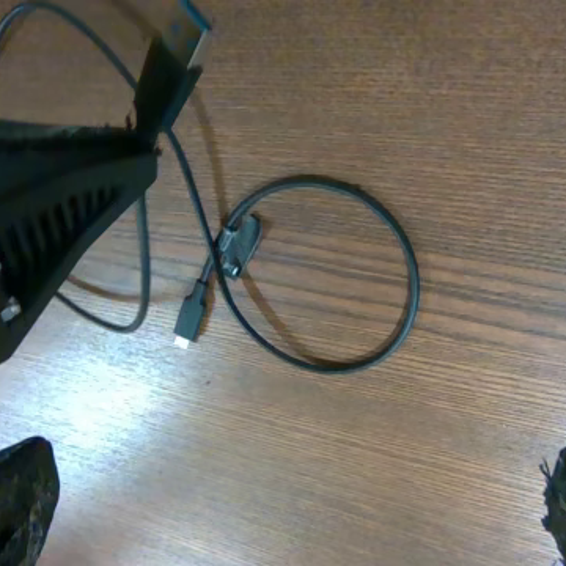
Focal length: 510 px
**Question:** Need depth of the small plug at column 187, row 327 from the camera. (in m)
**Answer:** 0.28 meters

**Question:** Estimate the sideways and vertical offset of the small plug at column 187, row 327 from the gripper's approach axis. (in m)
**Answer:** left: 0.07 meters, down: 0.07 meters

